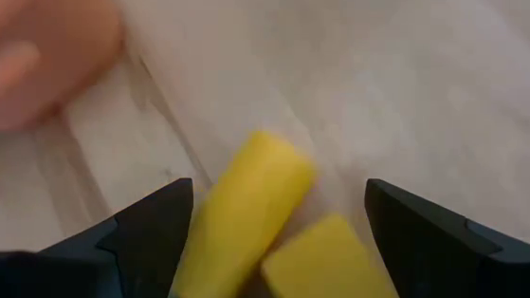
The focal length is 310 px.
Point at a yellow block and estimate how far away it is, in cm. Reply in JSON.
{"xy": [265, 180], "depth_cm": 10.6}
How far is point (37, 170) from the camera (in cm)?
14.9
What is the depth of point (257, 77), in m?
0.14
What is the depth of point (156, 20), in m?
0.16
